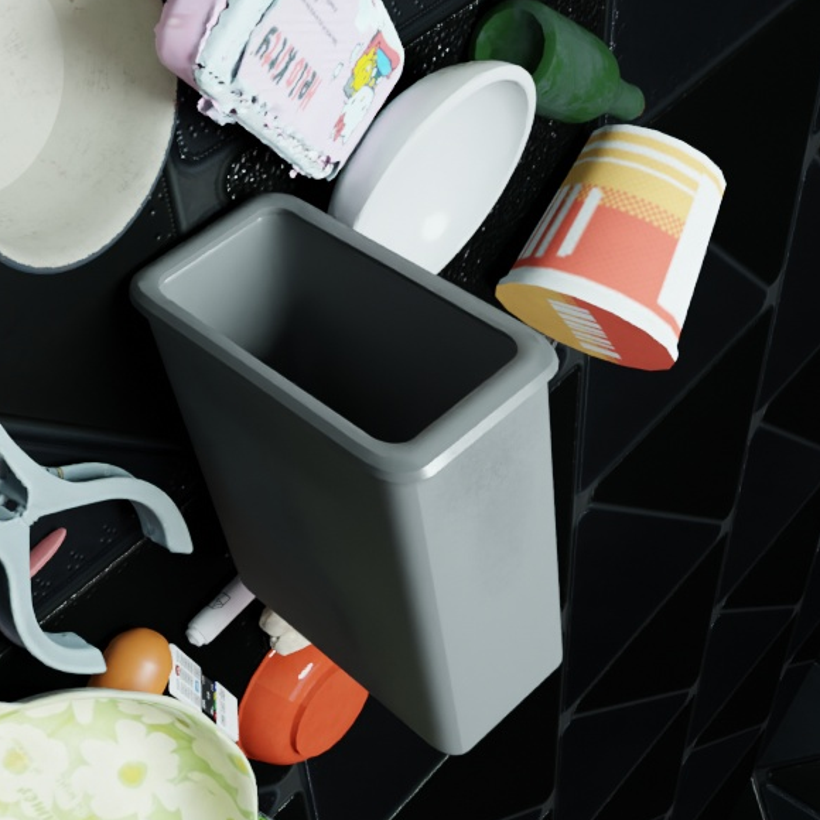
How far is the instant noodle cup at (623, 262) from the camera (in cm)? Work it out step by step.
Opposite edges: (669, 136), (575, 350)
Real span ~ 15.3 cm
Apparent span = sqrt((669 - 575)**2 + (350 - 136)**2) = 234 px
Focal length ~ 1300 px
Depth = focal length * real span / apparent span = 1300 * 15.3 / 234 = 85.0 cm
